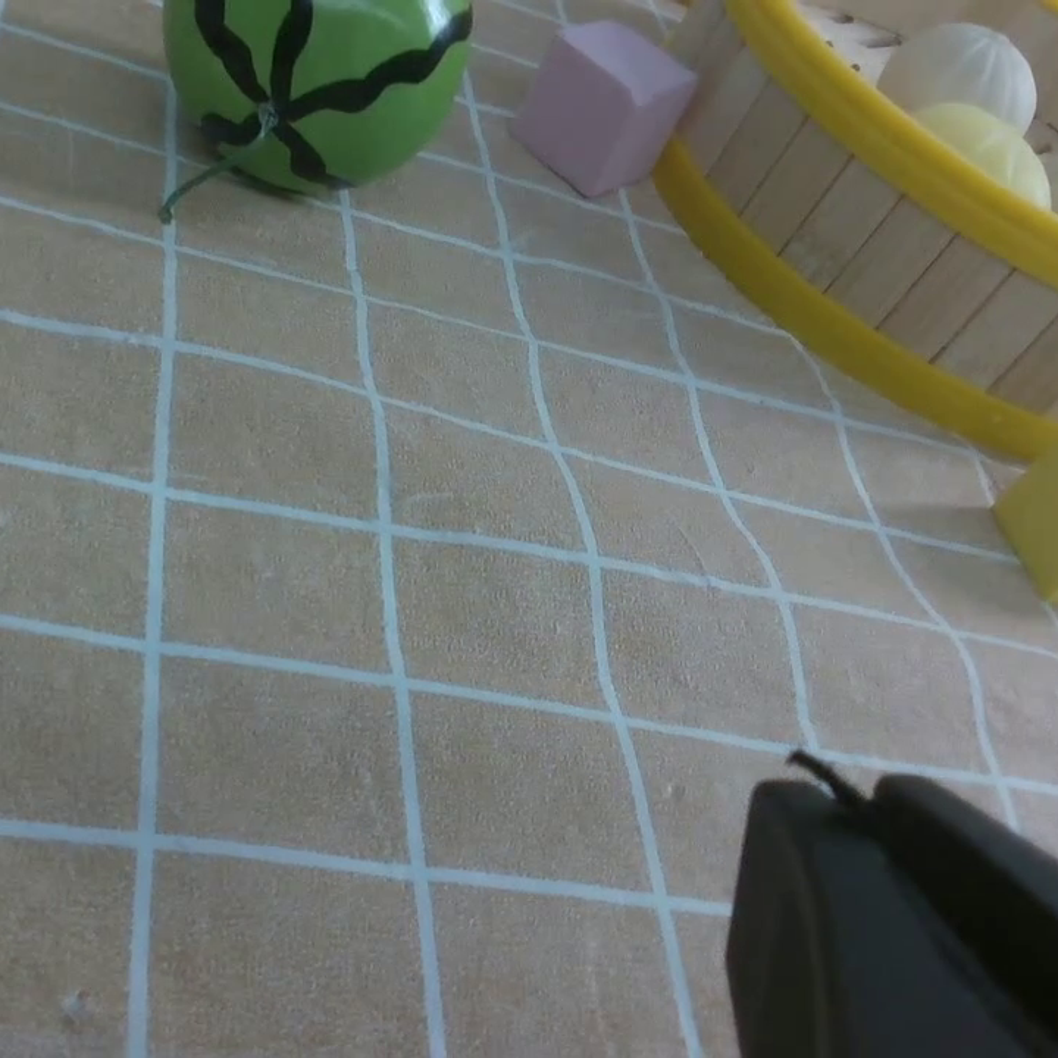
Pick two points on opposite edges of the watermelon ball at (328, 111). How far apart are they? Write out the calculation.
Real span ≈ 6.4 cm
Edge pixels: (184, 111), (448, 111)
Apparent span = 448 - 184 = 264 px
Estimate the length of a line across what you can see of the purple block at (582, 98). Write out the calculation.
Real span ≈ 4.6 cm
Edge pixels: (536, 74), (664, 143)
Apparent span = sqrt((664 - 536)^2 + (143 - 74)^2) = 145 px
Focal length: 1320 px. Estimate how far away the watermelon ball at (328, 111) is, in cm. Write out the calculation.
Depth = focal length * real span / apparent span = 1320 * 6.4 / 264 = 32.0 cm
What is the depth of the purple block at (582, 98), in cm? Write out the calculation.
Depth = focal length * real span / apparent span = 1320 * 4.6 / 145 = 41.9 cm
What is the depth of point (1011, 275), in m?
0.363
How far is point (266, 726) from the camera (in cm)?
23.1
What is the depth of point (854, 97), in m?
0.365
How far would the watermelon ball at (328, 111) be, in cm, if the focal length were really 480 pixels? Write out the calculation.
Depth = focal length * real span / apparent span = 480 * 6.4 / 264 = 11.6 cm
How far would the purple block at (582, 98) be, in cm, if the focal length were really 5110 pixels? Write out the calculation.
Depth = focal length * real span / apparent span = 5110 * 4.6 / 145 = 162.1 cm
